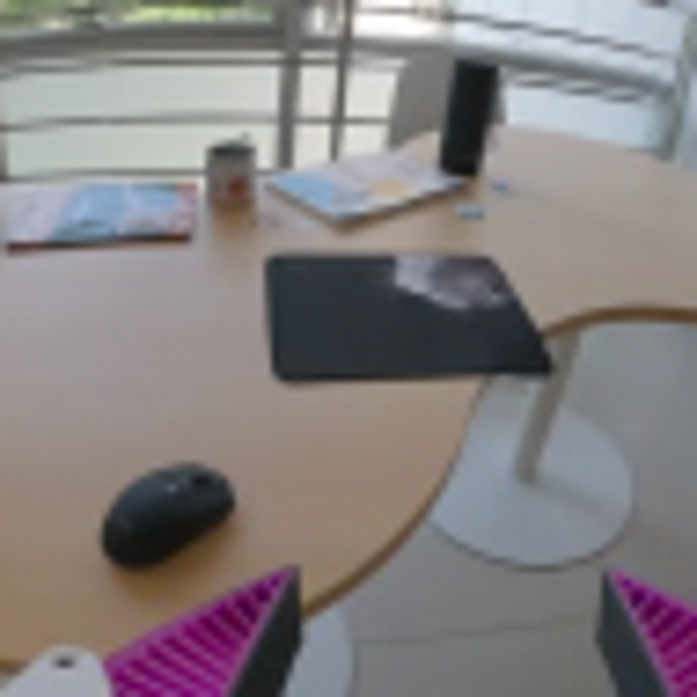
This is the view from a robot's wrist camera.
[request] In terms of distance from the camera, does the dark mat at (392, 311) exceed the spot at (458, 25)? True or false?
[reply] False.
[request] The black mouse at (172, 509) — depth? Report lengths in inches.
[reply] It's 17.4 inches away.
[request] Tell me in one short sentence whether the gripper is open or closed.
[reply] The gripper is open.
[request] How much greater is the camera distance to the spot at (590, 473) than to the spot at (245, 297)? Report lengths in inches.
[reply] Just about 31.3 inches.
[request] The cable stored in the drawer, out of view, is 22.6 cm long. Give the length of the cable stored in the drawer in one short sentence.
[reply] The cable is 22.6 cm long.
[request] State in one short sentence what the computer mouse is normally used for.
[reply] It is used to move the pointer and click on things on a computer.
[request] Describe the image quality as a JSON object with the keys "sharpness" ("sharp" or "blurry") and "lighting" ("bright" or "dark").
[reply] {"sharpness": "blurry", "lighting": "bright"}
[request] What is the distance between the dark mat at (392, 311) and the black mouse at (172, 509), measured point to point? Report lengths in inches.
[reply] I'd say 14.5 inches.
